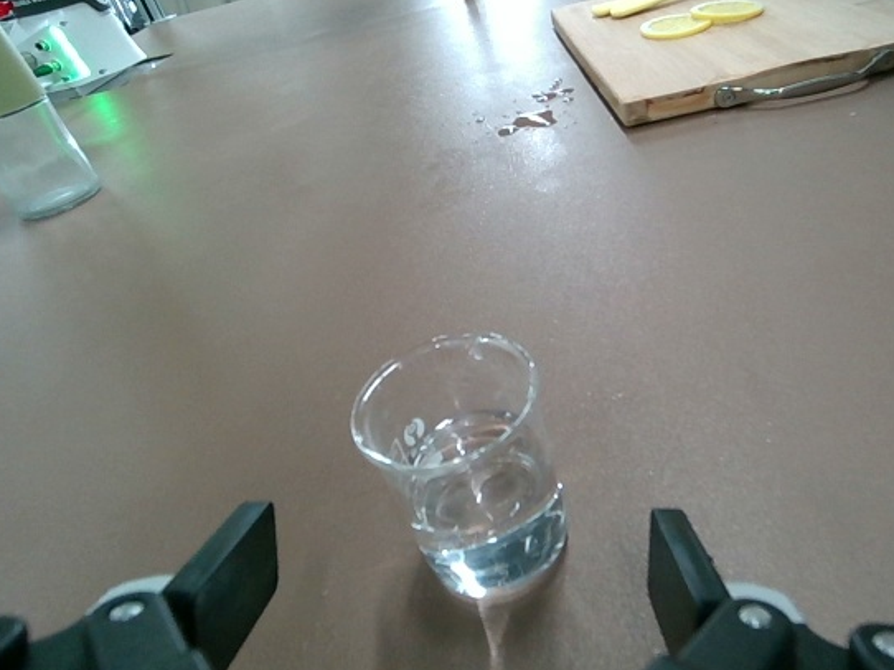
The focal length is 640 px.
Q1. Find the offset of the cup near 446,418 from the fingertip point, expressed in the gripper frame.
A1. left 0.8 centimetres, up 1.9 centimetres and forward 2.7 centimetres

